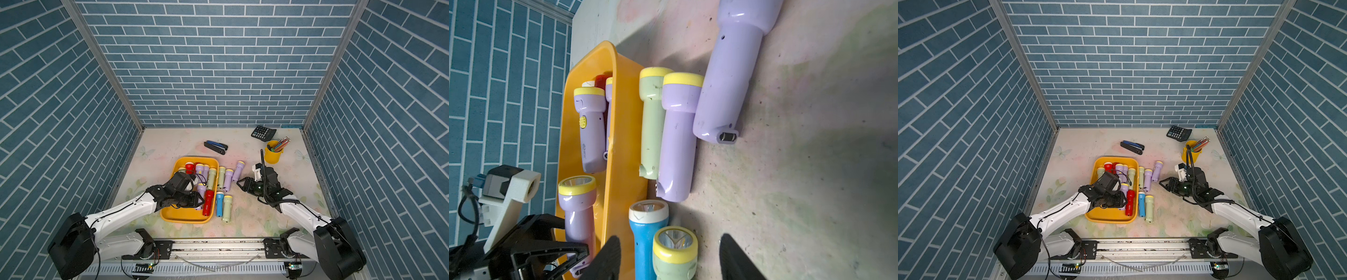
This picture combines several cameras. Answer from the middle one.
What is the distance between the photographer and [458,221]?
484 millimetres

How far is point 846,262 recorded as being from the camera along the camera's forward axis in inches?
4.55

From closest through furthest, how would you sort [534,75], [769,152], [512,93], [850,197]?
1. [850,197]
2. [769,152]
3. [512,93]
4. [534,75]

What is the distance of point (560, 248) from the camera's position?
8.29 inches

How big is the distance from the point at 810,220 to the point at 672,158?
0.114 m

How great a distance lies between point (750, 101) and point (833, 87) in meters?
0.055

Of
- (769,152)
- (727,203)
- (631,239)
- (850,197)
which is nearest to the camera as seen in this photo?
(850,197)

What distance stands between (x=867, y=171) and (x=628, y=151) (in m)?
0.197

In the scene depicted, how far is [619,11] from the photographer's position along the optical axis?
0.366m

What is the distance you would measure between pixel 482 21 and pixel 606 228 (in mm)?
745

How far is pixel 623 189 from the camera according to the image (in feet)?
0.697

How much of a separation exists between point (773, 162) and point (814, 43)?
0.085 metres

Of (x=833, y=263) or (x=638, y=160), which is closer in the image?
(x=833, y=263)

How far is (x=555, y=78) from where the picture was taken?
0.659 m

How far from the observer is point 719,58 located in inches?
5.68

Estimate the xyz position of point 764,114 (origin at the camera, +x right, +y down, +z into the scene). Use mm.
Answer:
(76, -20, 155)

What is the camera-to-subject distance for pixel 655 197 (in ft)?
0.814

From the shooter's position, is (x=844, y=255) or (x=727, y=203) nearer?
(x=844, y=255)

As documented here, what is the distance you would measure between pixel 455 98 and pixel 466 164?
0.180 metres

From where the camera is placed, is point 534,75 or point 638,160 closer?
point 638,160

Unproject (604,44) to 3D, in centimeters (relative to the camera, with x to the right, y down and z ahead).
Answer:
(-8.8, -11.3, 22.4)

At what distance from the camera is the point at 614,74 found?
0.199m

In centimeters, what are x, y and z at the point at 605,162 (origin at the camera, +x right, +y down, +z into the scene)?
(-10.7, 3.3, 27.9)
